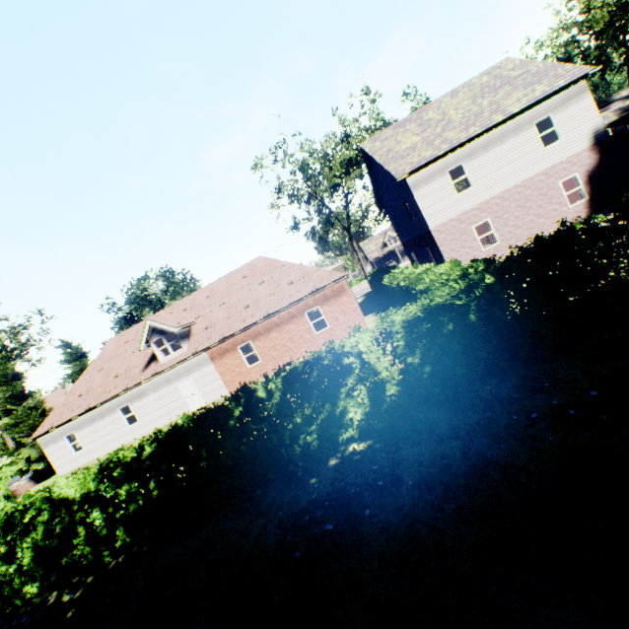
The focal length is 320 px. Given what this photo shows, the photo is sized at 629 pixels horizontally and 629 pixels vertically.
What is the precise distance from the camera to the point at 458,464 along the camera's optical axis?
16.6ft

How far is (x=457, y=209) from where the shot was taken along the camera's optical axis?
59.6 ft

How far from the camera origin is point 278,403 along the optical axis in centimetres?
690

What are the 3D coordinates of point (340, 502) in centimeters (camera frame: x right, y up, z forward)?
(45, -329, 553)

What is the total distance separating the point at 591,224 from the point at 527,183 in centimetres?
1388

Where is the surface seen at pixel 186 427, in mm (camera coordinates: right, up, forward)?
(-2799, -2475, 6903)

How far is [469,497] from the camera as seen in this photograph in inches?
173

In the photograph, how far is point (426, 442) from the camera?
6015 millimetres

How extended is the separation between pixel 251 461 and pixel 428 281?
7085 mm

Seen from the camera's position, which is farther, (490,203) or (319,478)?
(490,203)

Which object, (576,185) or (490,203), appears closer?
(490,203)

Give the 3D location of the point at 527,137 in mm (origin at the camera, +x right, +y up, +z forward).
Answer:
(11704, 9702, 17324)

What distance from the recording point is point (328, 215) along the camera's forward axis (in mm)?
33569

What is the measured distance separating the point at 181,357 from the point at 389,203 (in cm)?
1923

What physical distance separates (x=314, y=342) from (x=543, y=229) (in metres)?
14.7

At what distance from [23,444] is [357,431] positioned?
69.0 meters

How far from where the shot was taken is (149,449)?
711 centimetres

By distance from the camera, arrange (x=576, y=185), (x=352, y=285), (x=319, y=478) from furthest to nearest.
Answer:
(x=352, y=285), (x=576, y=185), (x=319, y=478)

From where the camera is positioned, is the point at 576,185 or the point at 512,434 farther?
the point at 576,185

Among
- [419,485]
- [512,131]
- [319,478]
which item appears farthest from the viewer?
[512,131]

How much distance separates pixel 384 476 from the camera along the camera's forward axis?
563cm

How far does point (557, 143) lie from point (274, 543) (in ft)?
74.0

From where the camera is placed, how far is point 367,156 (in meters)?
23.8
